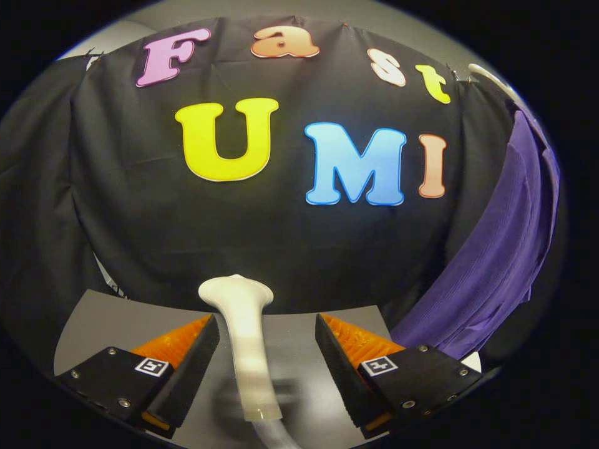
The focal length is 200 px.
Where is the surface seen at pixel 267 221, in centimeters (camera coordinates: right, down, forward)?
(-10.1, -1.1, 65.2)

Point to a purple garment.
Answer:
(498, 249)

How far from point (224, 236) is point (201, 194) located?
17.4cm

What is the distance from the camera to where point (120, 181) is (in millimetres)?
447

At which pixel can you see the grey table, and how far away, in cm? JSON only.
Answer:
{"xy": [111, 317], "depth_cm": 18.9}

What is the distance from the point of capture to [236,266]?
681 mm

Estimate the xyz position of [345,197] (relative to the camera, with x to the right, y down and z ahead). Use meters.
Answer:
(0.156, -0.100, 0.662)

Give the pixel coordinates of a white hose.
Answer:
(277, 436)

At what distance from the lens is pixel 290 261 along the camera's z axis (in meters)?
0.72

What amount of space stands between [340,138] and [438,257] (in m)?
0.79

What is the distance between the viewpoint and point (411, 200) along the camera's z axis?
2.243 feet

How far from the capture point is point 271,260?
70.5 cm

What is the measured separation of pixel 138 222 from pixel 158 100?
467 millimetres

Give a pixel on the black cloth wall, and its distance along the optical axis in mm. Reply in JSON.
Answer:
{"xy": [173, 231], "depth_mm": 570}

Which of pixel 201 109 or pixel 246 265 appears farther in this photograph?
pixel 246 265

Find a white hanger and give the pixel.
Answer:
(488, 75)

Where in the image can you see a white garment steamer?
(246, 330)

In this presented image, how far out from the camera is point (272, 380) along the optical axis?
0.18m

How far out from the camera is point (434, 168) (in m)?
0.63

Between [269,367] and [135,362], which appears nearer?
[135,362]

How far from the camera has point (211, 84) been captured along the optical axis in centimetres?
43.2

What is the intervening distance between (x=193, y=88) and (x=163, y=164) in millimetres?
294

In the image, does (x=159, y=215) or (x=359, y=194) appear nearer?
(x=159, y=215)
